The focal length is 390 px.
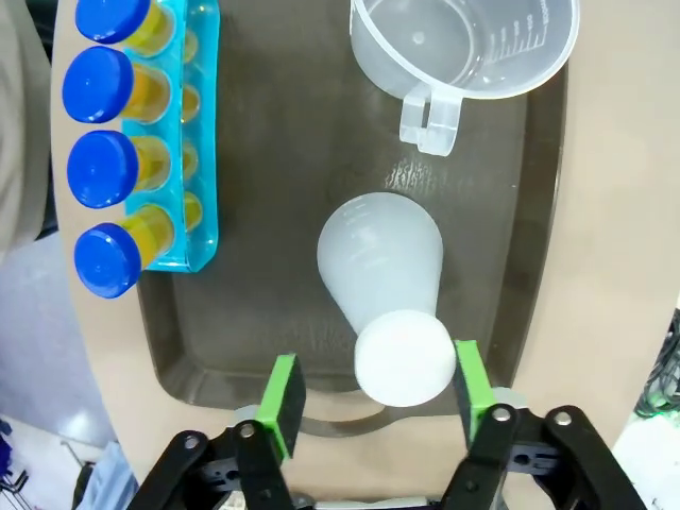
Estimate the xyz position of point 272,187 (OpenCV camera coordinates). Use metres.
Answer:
(-0.047, -0.050, 0.254)

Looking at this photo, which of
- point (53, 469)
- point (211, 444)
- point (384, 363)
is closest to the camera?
point (211, 444)

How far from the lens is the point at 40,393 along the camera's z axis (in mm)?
1509

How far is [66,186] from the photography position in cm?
25.3

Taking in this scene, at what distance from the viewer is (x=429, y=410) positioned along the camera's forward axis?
296 mm

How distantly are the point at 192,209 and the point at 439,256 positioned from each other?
5.92 inches

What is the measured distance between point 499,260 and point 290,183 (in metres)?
0.16

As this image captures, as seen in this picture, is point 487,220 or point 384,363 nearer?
point 384,363

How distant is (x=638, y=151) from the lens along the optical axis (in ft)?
0.80

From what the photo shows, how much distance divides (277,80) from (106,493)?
151.1 cm

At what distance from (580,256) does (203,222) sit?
28.7 cm

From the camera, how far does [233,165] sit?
249 millimetres

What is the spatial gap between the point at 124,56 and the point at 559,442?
205 millimetres

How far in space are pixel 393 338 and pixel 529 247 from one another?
0.558 ft

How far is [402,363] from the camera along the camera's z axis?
13.5 centimetres

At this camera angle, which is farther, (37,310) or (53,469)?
(53,469)

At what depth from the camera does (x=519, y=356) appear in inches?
10.70

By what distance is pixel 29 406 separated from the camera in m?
1.55

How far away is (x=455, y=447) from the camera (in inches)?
13.63

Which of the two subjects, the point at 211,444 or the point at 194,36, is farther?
the point at 194,36

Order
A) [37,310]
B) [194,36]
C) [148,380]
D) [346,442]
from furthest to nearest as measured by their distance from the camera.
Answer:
[37,310], [346,442], [148,380], [194,36]

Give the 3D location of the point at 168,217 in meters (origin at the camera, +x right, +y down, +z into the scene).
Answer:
(-0.097, -0.024, 0.199)

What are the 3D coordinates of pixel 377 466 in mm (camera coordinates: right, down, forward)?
(36, 209, 354)
